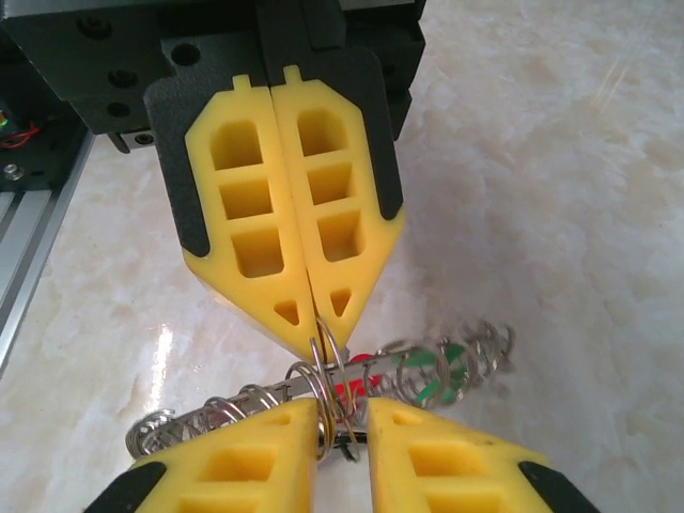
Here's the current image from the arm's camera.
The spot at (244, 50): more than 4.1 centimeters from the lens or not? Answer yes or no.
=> yes
